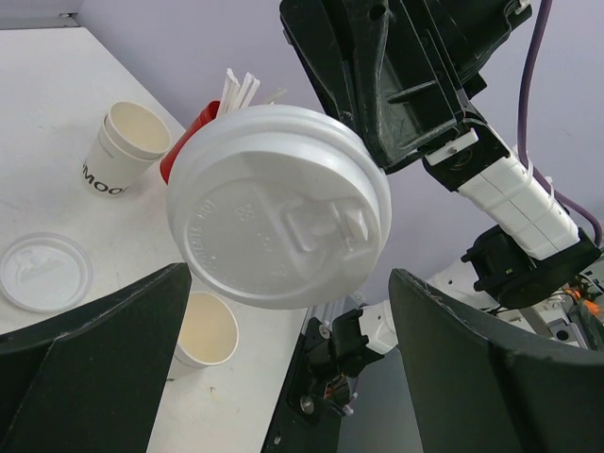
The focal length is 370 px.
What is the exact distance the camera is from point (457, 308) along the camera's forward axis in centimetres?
9.9

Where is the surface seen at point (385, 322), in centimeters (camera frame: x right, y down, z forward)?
(13.2, 14.2, 57.5)

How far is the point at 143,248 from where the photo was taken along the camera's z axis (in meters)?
0.55

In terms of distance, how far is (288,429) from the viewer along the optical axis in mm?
559

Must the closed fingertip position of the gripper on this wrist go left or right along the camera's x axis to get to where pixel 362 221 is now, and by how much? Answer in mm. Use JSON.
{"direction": "right", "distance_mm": 27}

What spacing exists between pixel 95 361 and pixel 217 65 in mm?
756

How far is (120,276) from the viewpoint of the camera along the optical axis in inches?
19.58

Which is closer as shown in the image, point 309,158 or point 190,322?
point 309,158

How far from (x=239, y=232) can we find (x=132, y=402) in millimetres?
61

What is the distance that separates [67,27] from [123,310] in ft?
2.71

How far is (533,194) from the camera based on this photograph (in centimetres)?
35.6

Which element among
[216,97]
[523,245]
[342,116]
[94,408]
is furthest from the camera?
[216,97]

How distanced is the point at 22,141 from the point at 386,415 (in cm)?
75.5

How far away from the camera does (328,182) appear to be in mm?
119

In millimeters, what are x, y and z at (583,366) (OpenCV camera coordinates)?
(37, 18, 47)

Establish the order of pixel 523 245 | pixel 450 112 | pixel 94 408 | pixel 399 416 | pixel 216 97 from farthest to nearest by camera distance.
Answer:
pixel 216 97 > pixel 399 416 > pixel 523 245 > pixel 450 112 > pixel 94 408

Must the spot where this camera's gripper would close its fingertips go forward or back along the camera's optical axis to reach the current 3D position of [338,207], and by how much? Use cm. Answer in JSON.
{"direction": "back", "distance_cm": 2.4}

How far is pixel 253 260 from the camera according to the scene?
0.14 metres

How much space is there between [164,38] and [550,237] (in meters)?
0.75

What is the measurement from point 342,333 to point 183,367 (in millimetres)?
279

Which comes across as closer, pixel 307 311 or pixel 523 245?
pixel 523 245

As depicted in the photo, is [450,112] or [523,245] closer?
[450,112]

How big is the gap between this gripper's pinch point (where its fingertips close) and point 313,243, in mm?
21

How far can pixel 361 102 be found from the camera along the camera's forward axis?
0.14m

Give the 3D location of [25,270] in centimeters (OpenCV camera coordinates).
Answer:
(-30.2, 4.4, 40.4)

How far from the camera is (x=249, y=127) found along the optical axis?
0.392 feet

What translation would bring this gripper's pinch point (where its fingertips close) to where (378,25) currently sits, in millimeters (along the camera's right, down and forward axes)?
(40, -108, 14)
